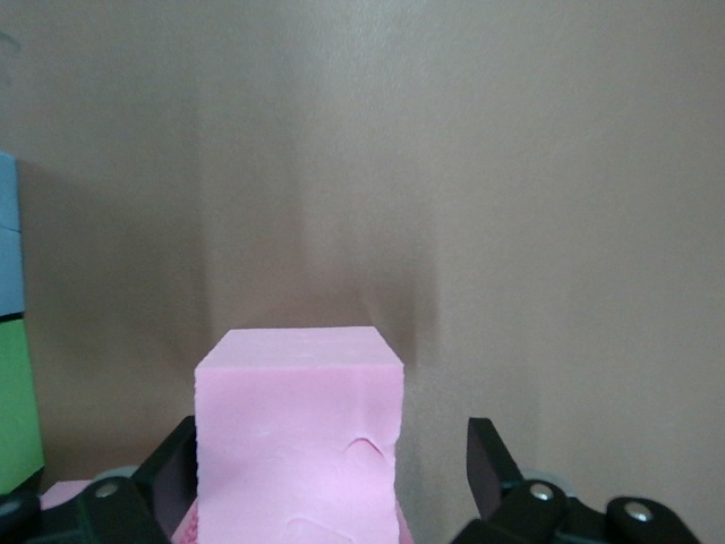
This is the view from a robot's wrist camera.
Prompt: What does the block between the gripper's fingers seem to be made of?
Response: Foam

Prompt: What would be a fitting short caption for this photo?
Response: Foam blocks near a robot gripper

Prompt: Distance of point [32, 60] from the lens?
Response: 16.6 centimeters

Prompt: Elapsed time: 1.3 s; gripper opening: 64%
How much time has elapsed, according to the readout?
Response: 1.3 s

Prompt: Tell me how far into the scene the point @ [298, 443] sits, measured from the camera.
Response: 11.9 centimeters

Prompt: I'd like to know the distance between point [148, 255] and point [32, 60].
Response: 8.4 centimeters

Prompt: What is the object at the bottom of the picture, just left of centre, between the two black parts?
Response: It is a pink block with a slightly rough, dented front face.

